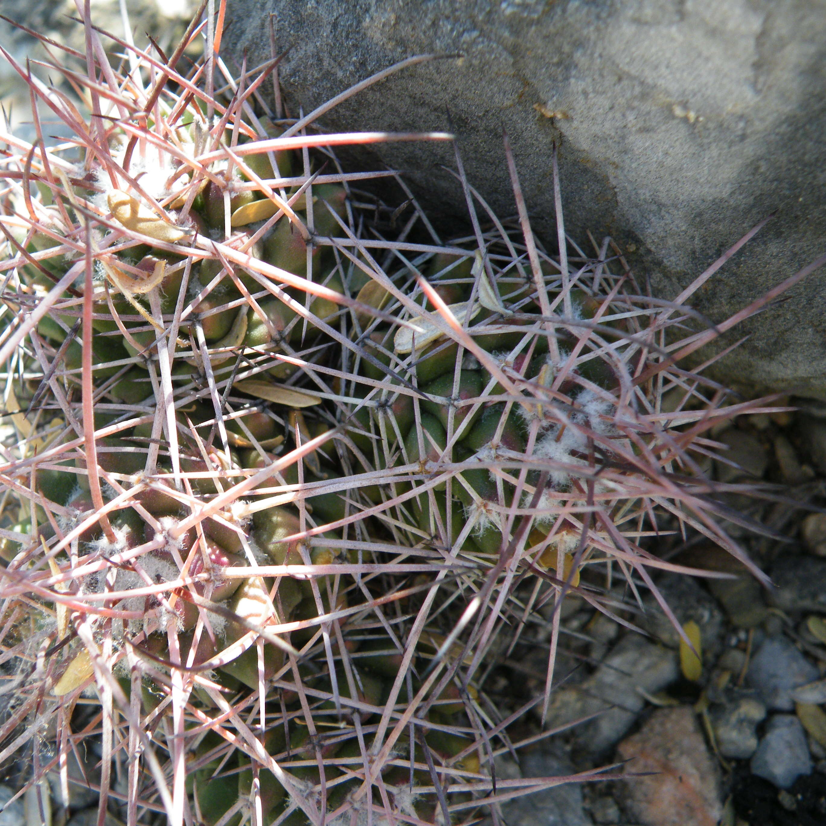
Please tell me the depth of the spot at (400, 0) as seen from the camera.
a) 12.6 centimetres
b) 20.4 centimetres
a
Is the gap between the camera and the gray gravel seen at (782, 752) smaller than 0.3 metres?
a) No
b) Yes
b
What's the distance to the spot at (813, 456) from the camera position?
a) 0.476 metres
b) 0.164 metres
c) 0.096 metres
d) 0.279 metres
b
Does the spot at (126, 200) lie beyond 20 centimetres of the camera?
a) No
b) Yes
a
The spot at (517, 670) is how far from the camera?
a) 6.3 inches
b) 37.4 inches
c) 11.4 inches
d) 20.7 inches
a
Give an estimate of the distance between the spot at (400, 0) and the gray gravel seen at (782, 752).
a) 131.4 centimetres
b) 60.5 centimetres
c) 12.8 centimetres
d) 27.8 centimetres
c
